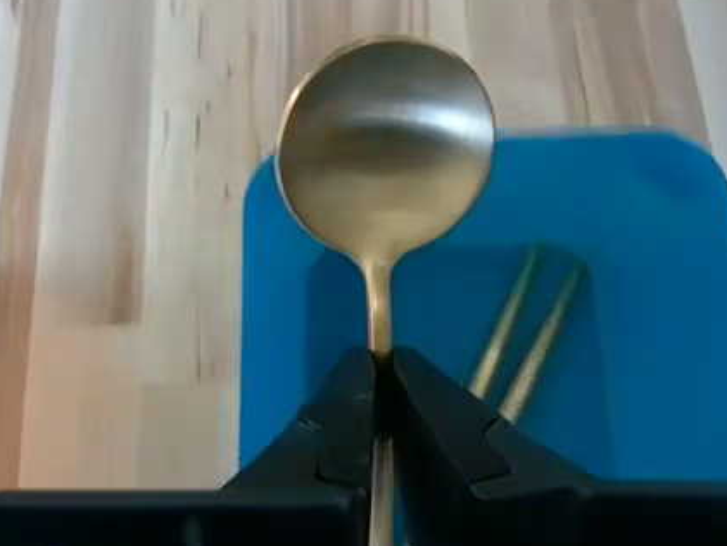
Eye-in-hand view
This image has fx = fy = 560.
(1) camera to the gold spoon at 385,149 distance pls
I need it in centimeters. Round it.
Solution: roughly 10 centimeters
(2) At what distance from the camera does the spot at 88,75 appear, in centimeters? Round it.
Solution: roughly 23 centimeters
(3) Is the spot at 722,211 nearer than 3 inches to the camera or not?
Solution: nope
